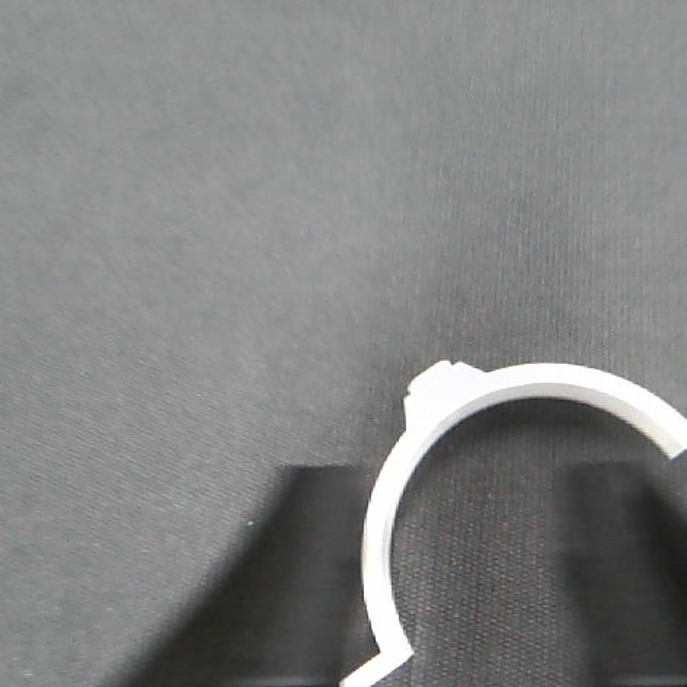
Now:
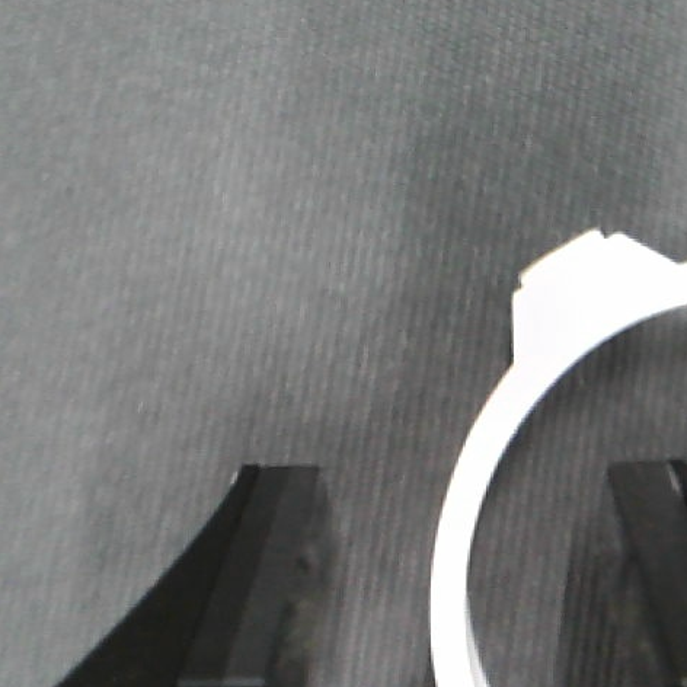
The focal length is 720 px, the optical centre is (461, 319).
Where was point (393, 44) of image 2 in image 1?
[338, 277]
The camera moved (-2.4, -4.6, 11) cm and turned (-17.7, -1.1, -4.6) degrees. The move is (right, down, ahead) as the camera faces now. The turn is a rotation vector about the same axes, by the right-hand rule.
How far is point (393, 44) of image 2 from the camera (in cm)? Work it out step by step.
In image 1: (338, 277)
Lens distortion: small
Corrected for the turn = (338, 277) rotated by (17.7, 1.1, 4.6) degrees = (357, 33)
Parallax in x = 357 - 393 = -36 px
Pixels from centre = 357 - 461 = -104 px
Depth = (focal length · move right - pixels from centre · move ahead) / parallax = (720 · (-2.4) - (-104) · 11) / (-36) = (-1728 - (-1144)) / (-36) = -584 / (-36) = 16.2 cm
